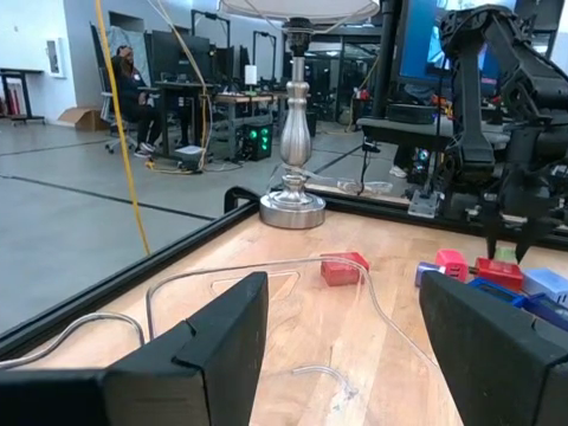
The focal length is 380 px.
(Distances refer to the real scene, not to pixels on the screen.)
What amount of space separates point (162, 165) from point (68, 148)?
57.57 inches

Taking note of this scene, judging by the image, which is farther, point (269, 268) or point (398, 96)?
point (398, 96)

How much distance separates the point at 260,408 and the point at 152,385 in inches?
11.58

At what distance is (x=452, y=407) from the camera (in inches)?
12.14

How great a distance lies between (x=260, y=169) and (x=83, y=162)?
194.8 centimetres

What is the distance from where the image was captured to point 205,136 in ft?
15.260

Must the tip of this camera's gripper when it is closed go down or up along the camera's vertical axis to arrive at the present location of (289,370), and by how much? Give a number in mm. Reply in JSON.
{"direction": "down", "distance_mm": 124}

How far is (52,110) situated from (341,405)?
22.620ft

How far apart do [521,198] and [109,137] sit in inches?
226.90

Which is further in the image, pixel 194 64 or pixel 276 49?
pixel 276 49

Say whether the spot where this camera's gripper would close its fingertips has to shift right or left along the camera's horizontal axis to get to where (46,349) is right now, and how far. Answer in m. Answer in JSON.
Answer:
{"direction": "left", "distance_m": 0.233}

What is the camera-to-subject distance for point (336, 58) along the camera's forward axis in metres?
5.787

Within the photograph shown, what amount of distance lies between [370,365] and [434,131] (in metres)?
0.903

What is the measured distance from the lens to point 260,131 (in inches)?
197.75

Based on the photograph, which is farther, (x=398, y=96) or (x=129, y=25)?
(x=129, y=25)

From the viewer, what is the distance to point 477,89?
667 millimetres

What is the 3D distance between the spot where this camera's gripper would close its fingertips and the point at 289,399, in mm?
247

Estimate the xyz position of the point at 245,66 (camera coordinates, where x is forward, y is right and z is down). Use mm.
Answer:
(5097, -500, -1922)

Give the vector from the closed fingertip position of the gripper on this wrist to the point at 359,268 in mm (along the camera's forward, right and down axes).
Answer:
(401, 84, 54)

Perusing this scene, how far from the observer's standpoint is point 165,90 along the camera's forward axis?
4.281 meters

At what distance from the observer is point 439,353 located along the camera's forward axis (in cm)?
9.2

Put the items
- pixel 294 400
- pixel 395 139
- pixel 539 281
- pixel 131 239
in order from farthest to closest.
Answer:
pixel 131 239 > pixel 395 139 > pixel 539 281 > pixel 294 400

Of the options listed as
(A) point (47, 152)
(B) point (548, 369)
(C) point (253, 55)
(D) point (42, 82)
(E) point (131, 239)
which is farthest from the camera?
(D) point (42, 82)

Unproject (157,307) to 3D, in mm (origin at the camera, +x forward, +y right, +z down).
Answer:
(436, -140, 105)

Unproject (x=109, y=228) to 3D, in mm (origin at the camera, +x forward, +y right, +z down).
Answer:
(2731, -1209, 112)

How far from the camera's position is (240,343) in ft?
0.257

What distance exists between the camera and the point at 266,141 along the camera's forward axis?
16.730 ft
